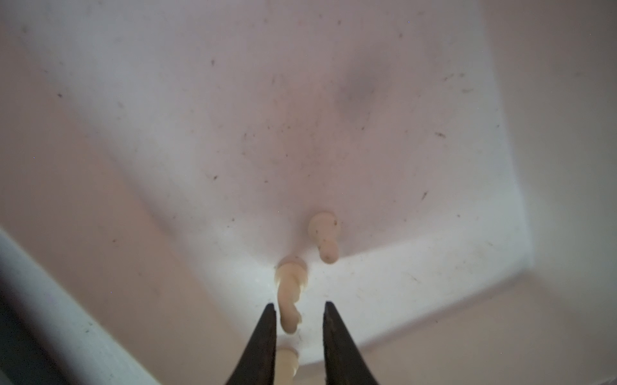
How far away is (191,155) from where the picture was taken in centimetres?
9.8

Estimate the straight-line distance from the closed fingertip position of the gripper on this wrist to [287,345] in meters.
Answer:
0.054

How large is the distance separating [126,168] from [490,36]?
0.538 ft

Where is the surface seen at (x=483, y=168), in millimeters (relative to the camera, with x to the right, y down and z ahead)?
(89, -11, 103)

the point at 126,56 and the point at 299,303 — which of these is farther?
the point at 299,303

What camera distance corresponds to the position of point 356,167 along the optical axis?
0.101 meters

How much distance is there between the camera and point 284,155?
0.324 feet

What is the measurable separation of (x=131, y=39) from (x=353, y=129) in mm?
95

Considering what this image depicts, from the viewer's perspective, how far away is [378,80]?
9.1 centimetres

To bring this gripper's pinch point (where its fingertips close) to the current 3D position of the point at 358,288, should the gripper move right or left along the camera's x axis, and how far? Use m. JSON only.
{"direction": "right", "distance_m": 0.035}

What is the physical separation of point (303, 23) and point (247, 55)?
2.5 centimetres

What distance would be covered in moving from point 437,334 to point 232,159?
0.486ft

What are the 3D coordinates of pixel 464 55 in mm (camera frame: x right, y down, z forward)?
(69, -53, 89)

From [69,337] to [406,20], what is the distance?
236mm

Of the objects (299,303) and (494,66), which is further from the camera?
(299,303)

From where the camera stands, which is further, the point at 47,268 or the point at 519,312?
the point at 519,312

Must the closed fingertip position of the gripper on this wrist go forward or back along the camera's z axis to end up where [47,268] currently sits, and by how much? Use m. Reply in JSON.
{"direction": "back", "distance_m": 0.024}

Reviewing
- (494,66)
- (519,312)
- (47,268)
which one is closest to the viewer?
(47,268)

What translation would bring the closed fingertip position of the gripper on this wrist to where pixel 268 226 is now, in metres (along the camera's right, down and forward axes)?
(-0.014, -0.034, 0.014)

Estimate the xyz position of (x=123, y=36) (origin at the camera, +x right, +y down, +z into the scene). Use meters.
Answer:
(-0.069, -0.057, 0.085)

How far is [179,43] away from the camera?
0.086 metres

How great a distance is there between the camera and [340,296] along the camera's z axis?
12.3cm

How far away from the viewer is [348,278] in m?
0.119

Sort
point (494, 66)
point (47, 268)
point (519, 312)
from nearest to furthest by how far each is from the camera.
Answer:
point (47, 268) < point (494, 66) < point (519, 312)

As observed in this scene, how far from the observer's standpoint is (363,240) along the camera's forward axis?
0.112 meters

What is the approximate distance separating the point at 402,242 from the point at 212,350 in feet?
0.363

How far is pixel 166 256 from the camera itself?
0.351ft
